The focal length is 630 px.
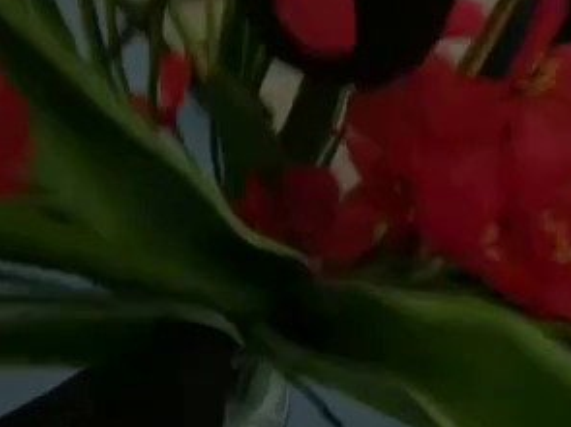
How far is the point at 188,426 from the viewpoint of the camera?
0.08m

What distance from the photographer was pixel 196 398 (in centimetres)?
8.3

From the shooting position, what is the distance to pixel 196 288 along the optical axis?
10.5 cm

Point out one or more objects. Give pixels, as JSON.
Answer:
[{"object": "clear glass vase", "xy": [254, 410]}]

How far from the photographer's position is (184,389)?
0.255 feet
